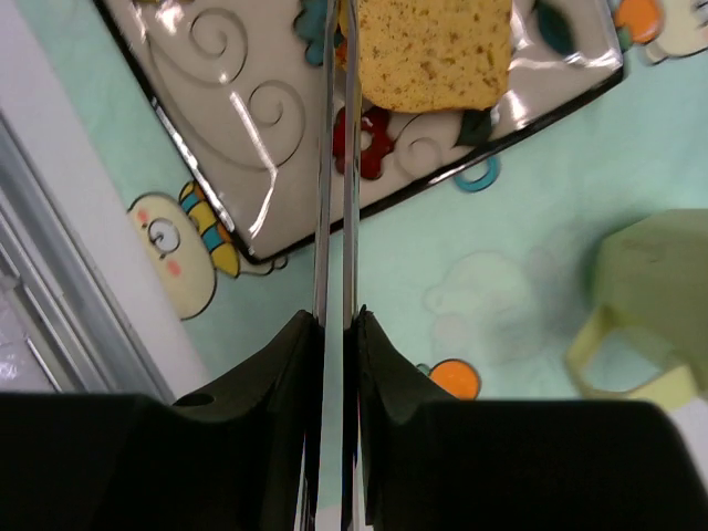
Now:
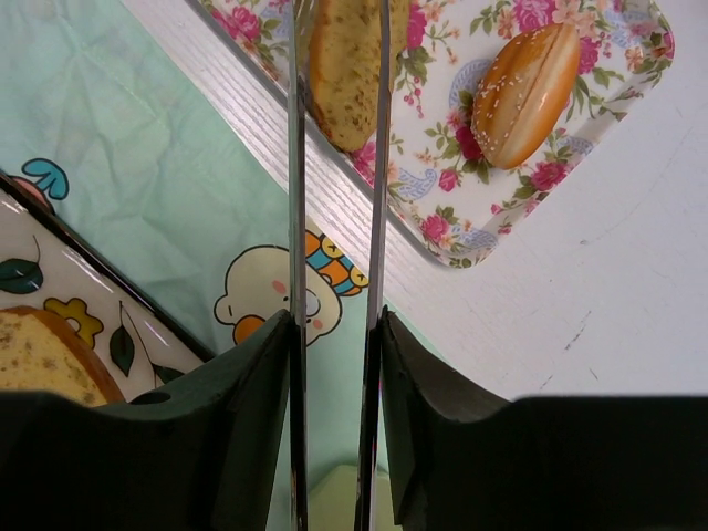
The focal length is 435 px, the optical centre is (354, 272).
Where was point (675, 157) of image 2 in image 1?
out of view
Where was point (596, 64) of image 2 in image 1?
out of view
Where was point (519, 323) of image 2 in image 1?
out of view
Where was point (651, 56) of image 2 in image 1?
out of view
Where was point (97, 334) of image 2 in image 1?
out of view
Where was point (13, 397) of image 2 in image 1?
on the gripper
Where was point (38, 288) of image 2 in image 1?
out of view
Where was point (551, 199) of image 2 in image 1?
out of view
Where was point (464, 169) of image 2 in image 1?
out of view
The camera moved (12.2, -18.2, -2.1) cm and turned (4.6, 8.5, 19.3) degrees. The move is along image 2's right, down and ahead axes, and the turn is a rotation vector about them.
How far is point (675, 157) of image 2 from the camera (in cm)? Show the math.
Same point in image 1: out of view, so can't triangulate
Depth by eye ~ 30.4 cm
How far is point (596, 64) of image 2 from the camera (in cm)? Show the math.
Same point in image 1: out of view, so can't triangulate
Depth by eye ~ 28.0 cm
